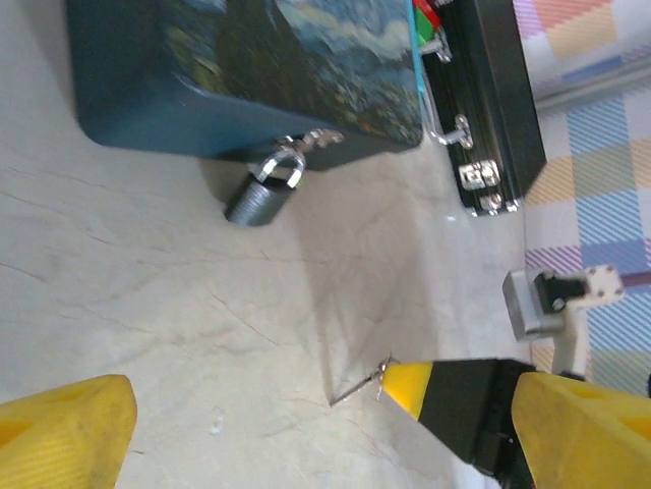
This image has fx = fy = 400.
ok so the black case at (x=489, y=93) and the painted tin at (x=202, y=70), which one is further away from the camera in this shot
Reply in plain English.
Between the painted tin at (x=202, y=70) and the black case at (x=489, y=93), the one that lies farther from the camera is the black case.
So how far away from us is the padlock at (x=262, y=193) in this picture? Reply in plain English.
From the viewpoint of this photo, the padlock at (x=262, y=193) is 20.4 cm away.
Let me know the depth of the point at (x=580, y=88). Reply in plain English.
In this image, the depth of the point at (x=580, y=88) is roughly 73.4 cm.
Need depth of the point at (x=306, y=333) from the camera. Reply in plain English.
Judging by eye, the point at (x=306, y=333) is 25.5 cm from the camera.
